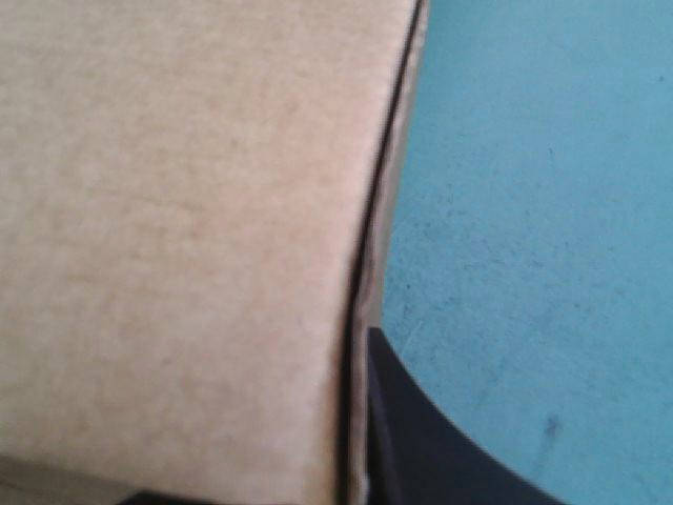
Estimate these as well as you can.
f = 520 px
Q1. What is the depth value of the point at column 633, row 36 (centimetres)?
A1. approx. 32.8 cm

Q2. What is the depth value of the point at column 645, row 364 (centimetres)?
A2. approx. 24.7 cm

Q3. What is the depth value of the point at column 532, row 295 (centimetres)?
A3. approx. 26.4 cm

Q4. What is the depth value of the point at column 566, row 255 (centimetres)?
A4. approx. 27.1 cm

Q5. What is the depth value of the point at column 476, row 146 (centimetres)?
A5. approx. 30.1 cm

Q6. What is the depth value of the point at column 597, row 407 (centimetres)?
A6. approx. 24.1 cm

